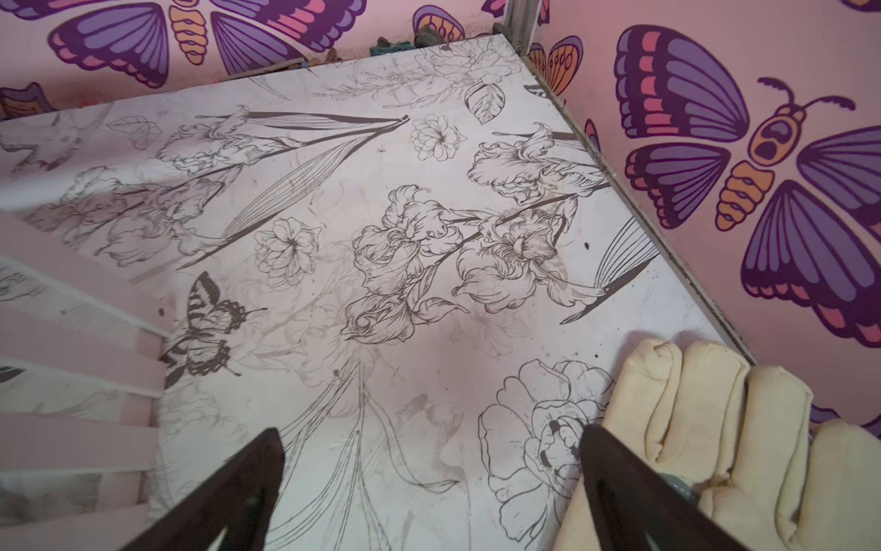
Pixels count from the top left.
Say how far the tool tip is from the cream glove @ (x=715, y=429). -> 19.0 cm
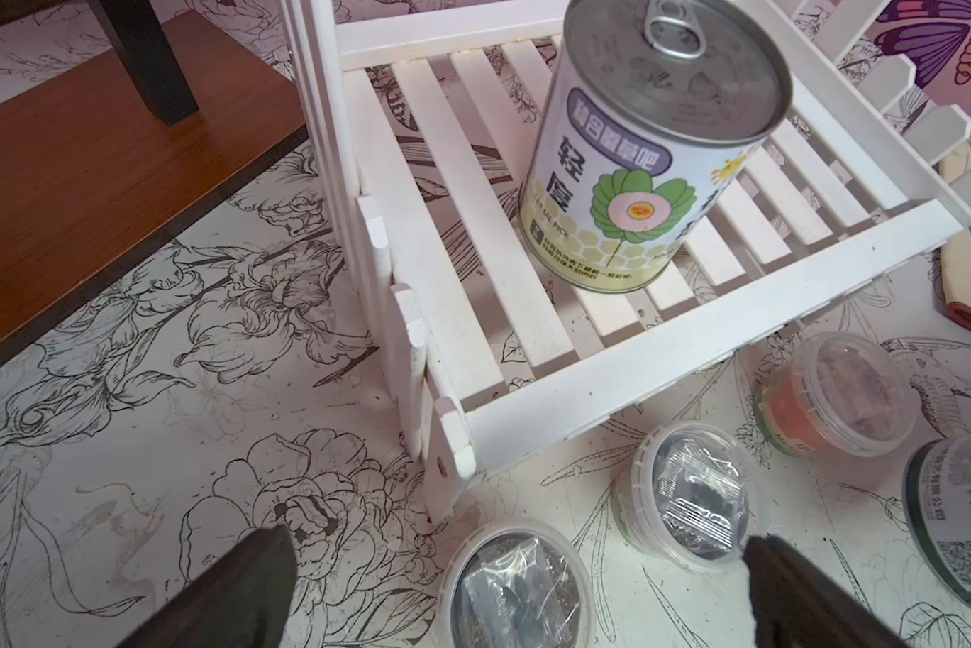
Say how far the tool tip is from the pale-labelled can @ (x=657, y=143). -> 10.4 cm
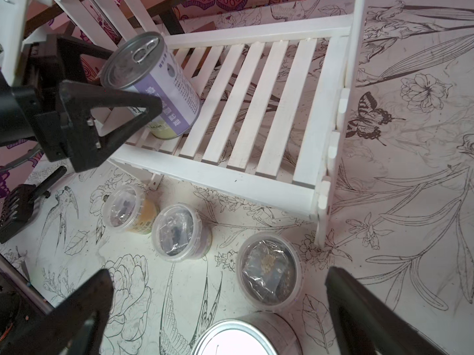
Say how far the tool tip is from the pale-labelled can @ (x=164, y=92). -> 17.5 cm
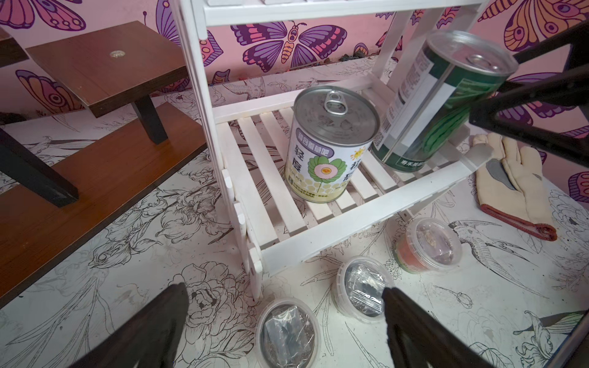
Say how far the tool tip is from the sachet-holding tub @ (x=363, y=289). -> 19.0 cm
